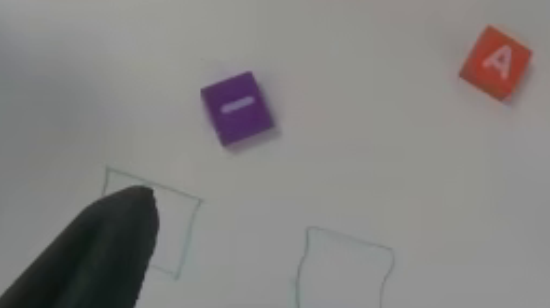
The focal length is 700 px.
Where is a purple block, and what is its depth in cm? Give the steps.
Location: (236, 106)
Edge pixels: (224, 79), (249, 137)
Span in the image = sqrt((249 - 224)**2 + (137 - 79)**2) = 63 px
True span ~ 3.3 cm
Distance = focal length * true span / span in the image = 700 * 3.3 / 63 = 36.7 cm
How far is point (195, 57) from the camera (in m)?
0.383
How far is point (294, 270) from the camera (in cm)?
38.3
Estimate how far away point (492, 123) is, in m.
0.404
